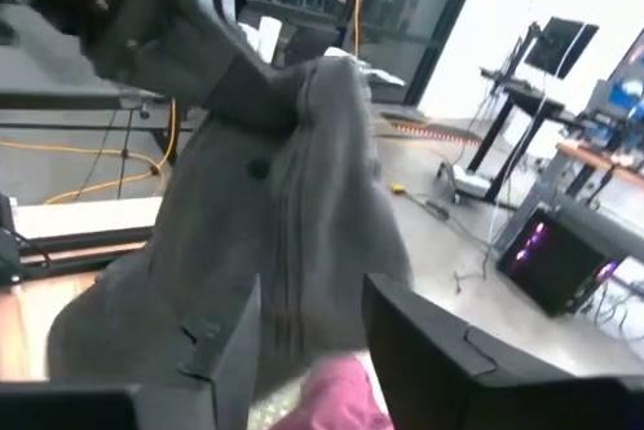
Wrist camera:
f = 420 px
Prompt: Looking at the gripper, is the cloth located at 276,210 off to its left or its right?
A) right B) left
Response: B) left

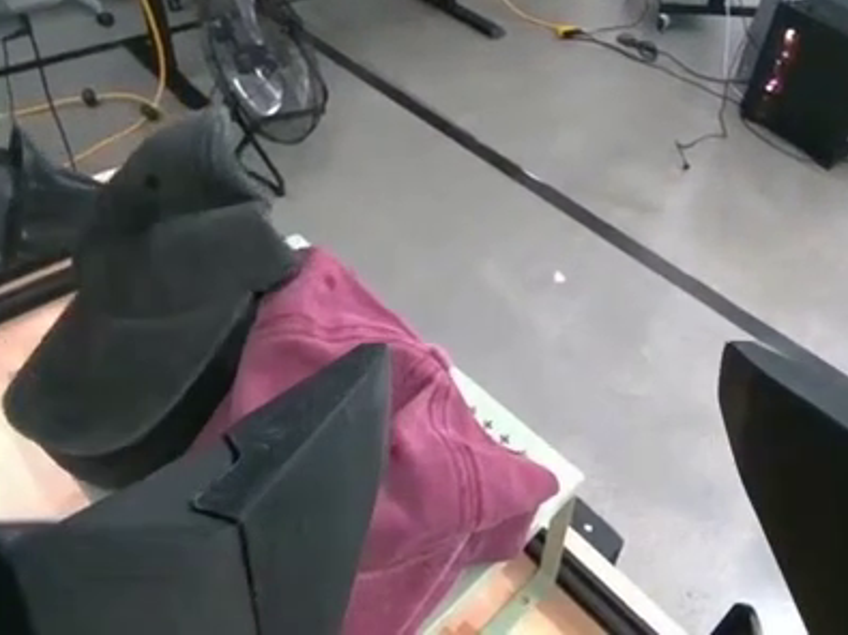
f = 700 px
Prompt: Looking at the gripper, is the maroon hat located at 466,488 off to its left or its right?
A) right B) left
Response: B) left

